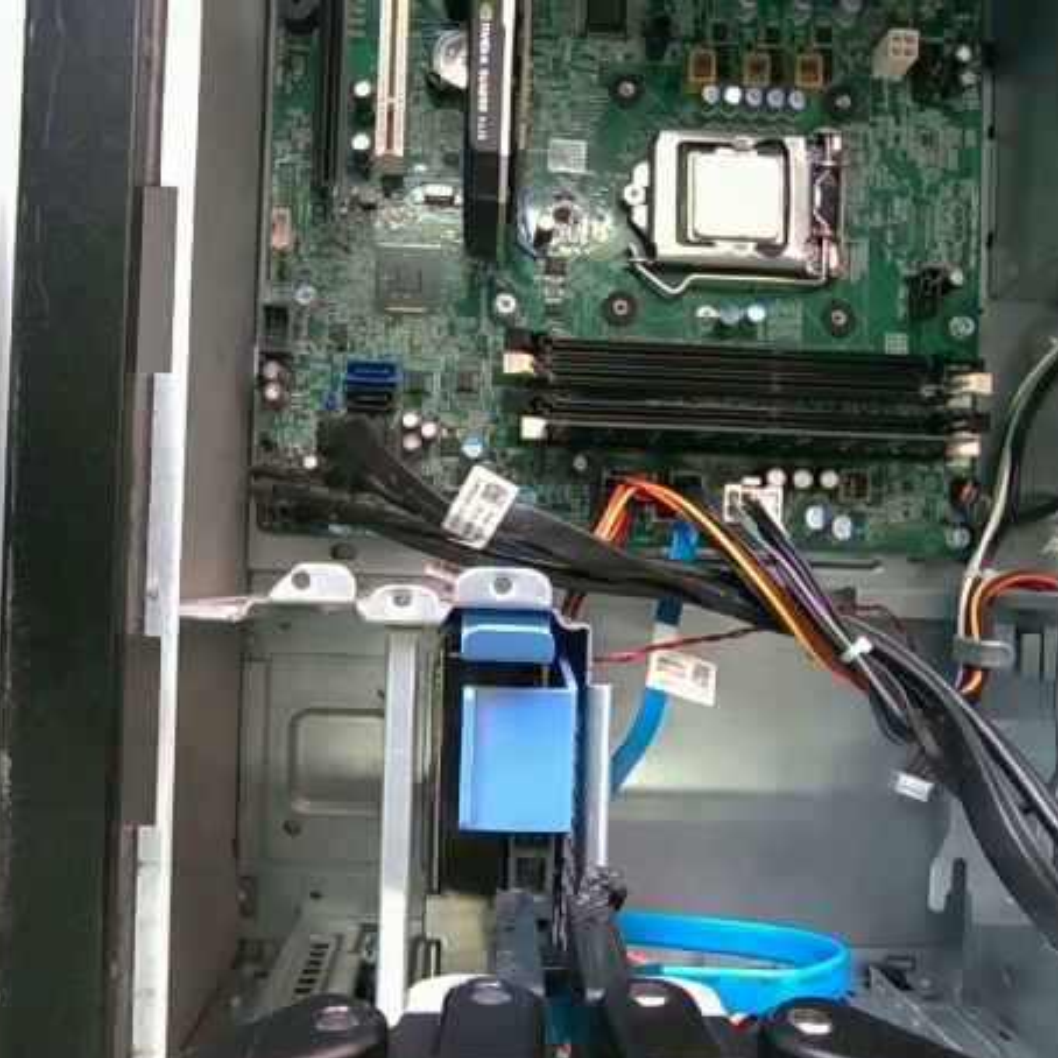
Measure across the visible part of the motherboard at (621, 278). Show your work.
Real size: about 24.4 cm
Edges: (262, 278), (979, 278)
Size in pixels = 979 - 262 = 717 px
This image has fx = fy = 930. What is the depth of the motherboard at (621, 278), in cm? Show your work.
Depth = focal length * real size / size in pixels = 930 * 24.4 / 717 = 31.6 cm
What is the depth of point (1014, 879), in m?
0.210
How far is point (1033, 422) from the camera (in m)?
0.322
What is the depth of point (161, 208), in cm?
15.4
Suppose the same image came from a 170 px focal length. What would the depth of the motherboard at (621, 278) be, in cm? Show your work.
Depth = focal length * real size / size in pixels = 170 * 24.4 / 717 = 5.8 cm
